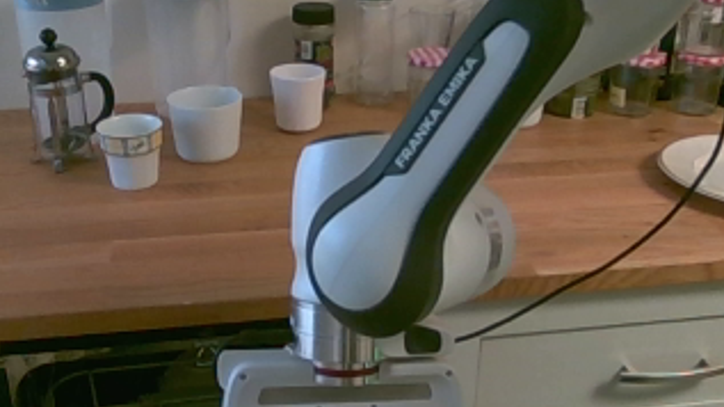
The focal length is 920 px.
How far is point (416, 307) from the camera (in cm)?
59.1
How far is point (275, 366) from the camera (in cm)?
73.7
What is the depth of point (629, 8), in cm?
55.8
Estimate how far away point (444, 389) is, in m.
0.750
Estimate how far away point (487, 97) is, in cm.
56.0
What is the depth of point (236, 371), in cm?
73.4
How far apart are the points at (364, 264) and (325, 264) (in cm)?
3.0
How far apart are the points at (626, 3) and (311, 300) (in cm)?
32.1
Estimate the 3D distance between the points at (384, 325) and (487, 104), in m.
0.159
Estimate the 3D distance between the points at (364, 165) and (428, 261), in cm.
14.4
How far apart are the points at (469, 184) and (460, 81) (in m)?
0.064
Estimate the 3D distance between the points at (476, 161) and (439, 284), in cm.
9.0
